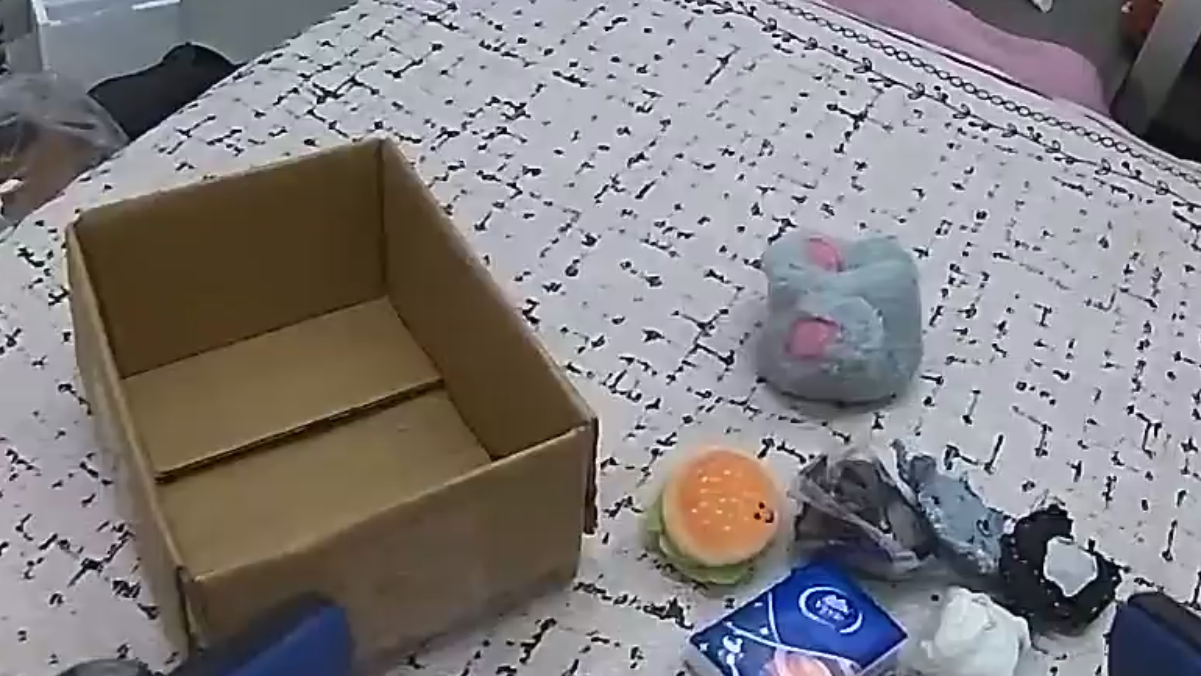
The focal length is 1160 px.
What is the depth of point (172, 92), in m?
1.297
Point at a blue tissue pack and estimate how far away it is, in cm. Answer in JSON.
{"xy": [799, 651], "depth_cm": 42.9}
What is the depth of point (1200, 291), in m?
0.697
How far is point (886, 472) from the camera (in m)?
0.524
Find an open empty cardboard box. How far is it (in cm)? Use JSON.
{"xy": [328, 402], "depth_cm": 50.4}
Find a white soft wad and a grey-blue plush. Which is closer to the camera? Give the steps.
White soft wad: at (975, 647), depth ≈ 43.6 cm
Grey-blue plush: at (843, 319), depth ≈ 51.8 cm
Depths: 43.6 < 51.8
Answer: white soft wad
